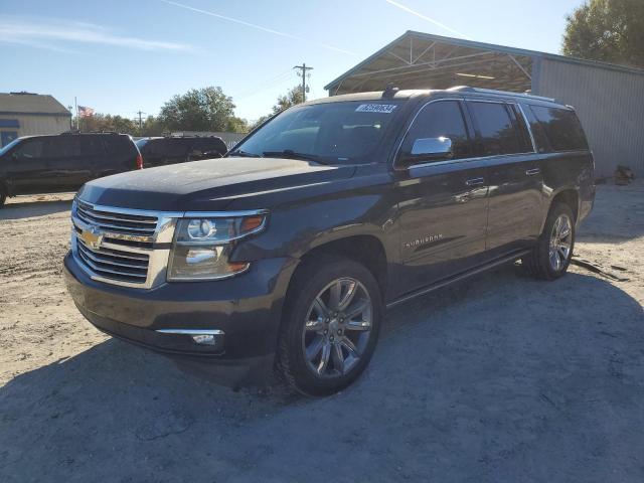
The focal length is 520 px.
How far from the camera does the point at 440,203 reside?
398 cm

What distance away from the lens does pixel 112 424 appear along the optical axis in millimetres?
3031

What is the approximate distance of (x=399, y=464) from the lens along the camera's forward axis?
267 cm

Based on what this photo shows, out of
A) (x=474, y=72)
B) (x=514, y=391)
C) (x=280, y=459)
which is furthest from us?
(x=474, y=72)

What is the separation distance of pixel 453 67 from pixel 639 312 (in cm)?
1926

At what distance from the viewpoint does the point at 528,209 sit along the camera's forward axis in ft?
16.9

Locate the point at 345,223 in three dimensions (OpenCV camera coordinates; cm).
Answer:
(15, -11, 323)

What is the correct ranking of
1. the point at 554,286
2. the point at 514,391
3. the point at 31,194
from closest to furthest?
the point at 514,391, the point at 554,286, the point at 31,194

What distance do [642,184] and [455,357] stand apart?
17151mm

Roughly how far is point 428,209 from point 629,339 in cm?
200

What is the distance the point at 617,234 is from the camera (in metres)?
8.68

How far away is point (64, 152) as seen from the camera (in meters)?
13.9

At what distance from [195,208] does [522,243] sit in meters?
3.64

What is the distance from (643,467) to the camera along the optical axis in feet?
8.57

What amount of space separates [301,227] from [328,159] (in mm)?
892

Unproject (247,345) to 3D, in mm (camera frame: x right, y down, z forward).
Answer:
(-406, 564, 2838)

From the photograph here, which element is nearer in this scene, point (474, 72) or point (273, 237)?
point (273, 237)

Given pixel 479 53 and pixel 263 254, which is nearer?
pixel 263 254

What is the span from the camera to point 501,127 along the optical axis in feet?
16.2

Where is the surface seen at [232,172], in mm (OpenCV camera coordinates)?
(-571, -442, 3359)

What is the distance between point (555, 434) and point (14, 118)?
49677 mm

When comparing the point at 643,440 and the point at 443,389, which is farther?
the point at 443,389

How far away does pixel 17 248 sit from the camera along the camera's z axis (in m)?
7.81
